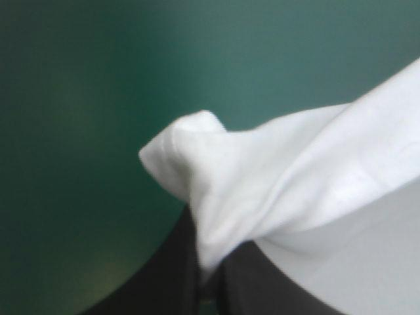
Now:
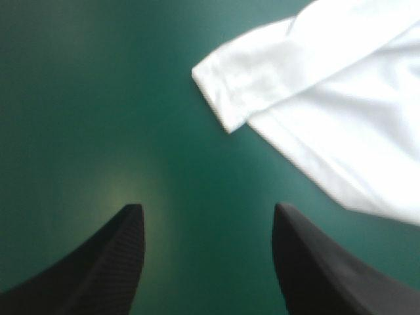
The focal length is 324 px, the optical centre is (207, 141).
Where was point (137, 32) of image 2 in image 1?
[131, 151]
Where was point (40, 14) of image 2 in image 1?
[60, 135]
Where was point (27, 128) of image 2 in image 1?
[34, 223]
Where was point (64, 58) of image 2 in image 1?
[73, 168]
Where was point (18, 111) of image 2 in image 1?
[30, 208]
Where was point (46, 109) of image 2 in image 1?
[53, 208]
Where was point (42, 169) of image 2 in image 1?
[41, 258]
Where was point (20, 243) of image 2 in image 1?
out of view
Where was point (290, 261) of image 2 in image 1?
on the gripper
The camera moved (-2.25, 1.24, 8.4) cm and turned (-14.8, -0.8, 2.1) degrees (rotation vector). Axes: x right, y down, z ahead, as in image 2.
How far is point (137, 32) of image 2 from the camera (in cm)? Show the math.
In image 1: (131, 151)
Lens distortion: small
With the camera's turn undone = (131, 151) rotated by (14.8, 0.8, -2.1) degrees = (133, 69)
Parallax in y = 69 − 32 = 37 px
Pixels from centre = 69 − 141 = -72 px
Depth = (focal length × move down − pixels from centre × move ahead) / parallax = (324 × 1.24 − (-72) × 8.4) / 37 = (401.76 − (-604.8)) / 37 = 1006.56 / 37 = 27.2 cm
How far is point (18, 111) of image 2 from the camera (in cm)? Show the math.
In image 1: (30, 208)
Lens distortion: small
With the camera's turn undone = (30, 208) rotated by (14.8, 0.8, -2.1) degrees = (41, 129)
Parallax in x = 41 − 18 = 23 px
Pixels from centre = 41 − 207 = -166 px
Depth = (focal length × move right − pixels from centre × move ahead) / parallax = (324 × (-2.25) − (-166) × 8.4) / 23 = (-729 − (-1394.4)) / 23 = 665.4 / 23 = 28.9 cm
